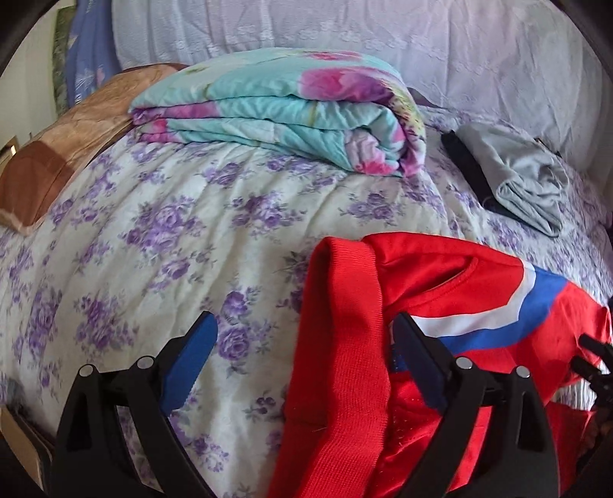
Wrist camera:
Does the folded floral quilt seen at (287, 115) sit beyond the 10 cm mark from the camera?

yes

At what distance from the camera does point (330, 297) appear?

~12.9 cm

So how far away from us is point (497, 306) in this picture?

~15.4 cm

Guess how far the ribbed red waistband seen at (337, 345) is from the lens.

~11.5 cm

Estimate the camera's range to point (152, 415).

~4.4 cm

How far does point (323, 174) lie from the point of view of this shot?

~23.9 cm

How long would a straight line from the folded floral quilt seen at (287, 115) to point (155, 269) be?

~21.1 cm

